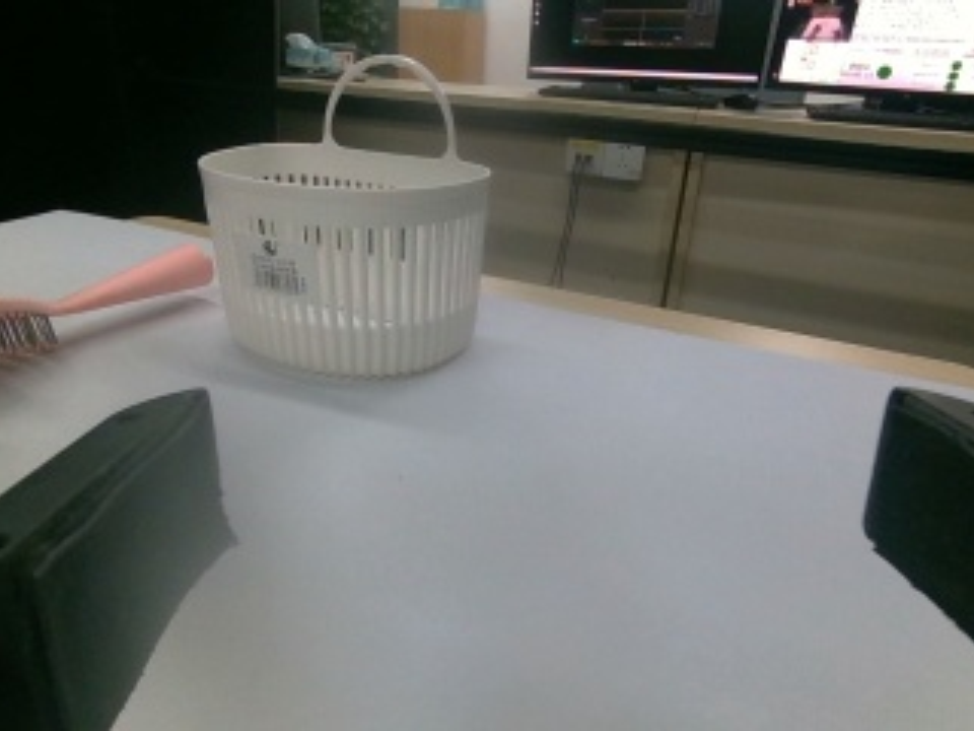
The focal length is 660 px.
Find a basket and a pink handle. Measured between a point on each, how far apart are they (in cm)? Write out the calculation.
Basket: pixel (345, 260), depth ≈ 31.4 cm
Pink handle: pixel (135, 281), depth ≈ 38.9 cm
Offset across the image ≈ 14.0 cm
Depth offset = 38.9 - 31.4 = 7.5 cm
Total distance = √(offset across the image² + depth offset²) = √(14.0² + 7.5²) = 15.9 cm
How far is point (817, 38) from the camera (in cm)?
149.8
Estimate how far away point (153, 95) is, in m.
1.273
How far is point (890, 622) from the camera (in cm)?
21.2
